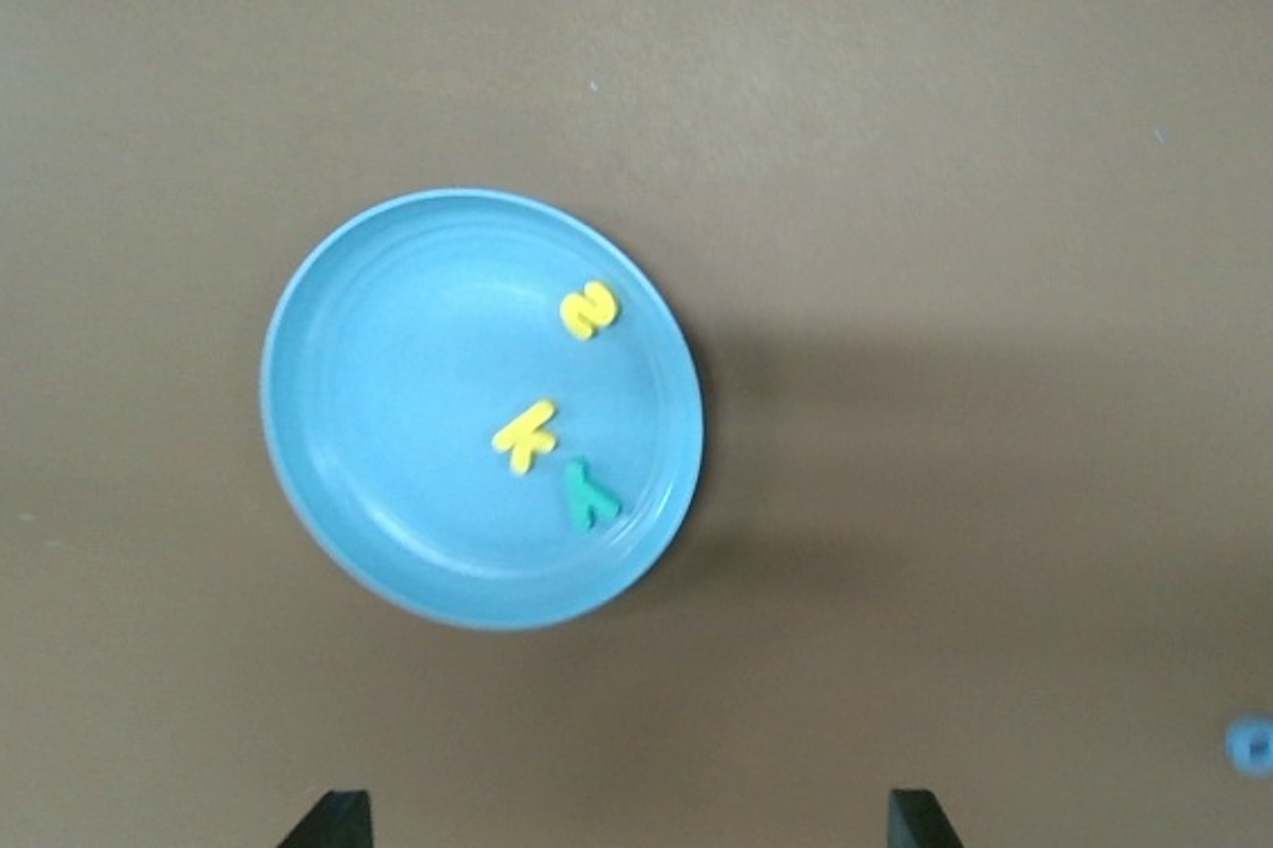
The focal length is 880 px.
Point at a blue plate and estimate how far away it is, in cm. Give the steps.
Position in the image: (418, 334)
Opposite edges: (262, 409), (700, 409)
Apparent size = 700 - 262 = 438 px
Real size: about 19.4 cm
Distance = focal length * real size / apparent size = 880 * 19.4 / 438 = 39.0 cm
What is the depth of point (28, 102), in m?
0.379
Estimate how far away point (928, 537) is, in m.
0.406
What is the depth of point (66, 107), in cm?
37.8
